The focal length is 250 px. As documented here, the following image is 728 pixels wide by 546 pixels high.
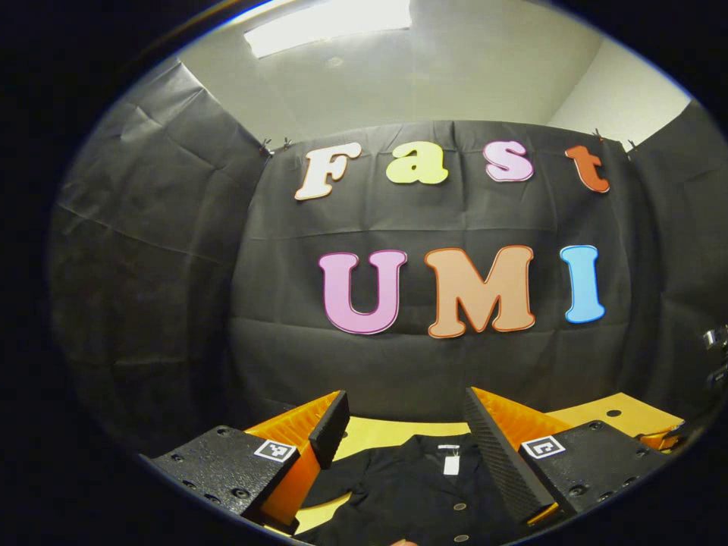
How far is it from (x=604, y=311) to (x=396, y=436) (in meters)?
0.752

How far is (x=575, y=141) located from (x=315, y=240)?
1226 millimetres

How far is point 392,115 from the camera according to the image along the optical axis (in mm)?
1966

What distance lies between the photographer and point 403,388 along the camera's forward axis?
0.638 metres

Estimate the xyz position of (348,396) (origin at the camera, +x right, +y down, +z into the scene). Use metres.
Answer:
(-0.066, 0.444, 0.677)

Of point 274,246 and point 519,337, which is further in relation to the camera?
point 274,246

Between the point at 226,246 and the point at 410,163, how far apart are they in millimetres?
818

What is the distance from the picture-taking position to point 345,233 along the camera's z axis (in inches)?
32.33

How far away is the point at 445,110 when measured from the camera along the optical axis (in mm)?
1758

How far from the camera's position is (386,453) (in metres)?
0.421

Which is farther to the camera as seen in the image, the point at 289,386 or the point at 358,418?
the point at 289,386

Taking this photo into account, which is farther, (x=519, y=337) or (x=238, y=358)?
(x=238, y=358)

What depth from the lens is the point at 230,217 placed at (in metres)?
0.891

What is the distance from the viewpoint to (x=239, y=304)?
0.876 m

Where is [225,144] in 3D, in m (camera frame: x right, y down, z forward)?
(-0.641, -0.625, 0.777)

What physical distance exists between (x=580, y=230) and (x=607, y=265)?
6.40 inches

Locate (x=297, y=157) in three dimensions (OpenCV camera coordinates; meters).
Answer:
(-0.353, -0.642, 1.037)

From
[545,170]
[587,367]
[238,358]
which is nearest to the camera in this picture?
[587,367]

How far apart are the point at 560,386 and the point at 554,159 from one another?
3.052 feet

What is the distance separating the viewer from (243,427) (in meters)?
0.695

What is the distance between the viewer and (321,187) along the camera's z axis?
3.036 feet

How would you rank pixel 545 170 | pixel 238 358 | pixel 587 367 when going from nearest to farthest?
1. pixel 587 367
2. pixel 545 170
3. pixel 238 358

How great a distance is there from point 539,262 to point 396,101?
222.6 centimetres
